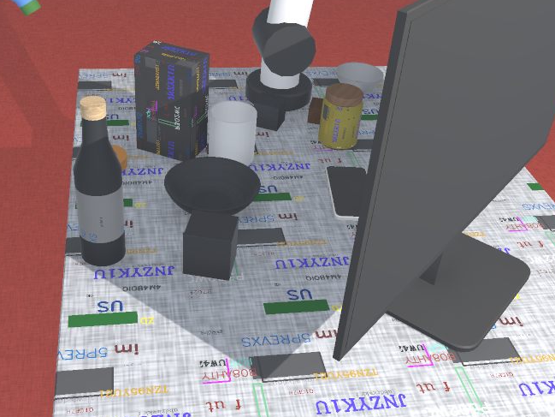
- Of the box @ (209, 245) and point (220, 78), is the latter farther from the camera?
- yes
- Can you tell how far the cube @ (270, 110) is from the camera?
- The camera is 127.6 centimetres from the cube @ (270, 110).
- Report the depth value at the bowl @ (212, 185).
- It's roughly 112.8 centimetres from the lens.
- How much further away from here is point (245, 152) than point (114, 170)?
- Approximately 28.3 centimetres.
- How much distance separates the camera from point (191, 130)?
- Its depth is about 115.1 centimetres.
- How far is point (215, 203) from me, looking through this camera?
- Approximately 109.5 centimetres.
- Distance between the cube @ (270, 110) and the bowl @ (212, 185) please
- It comes to 22.0 centimetres.
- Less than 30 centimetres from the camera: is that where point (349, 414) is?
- no
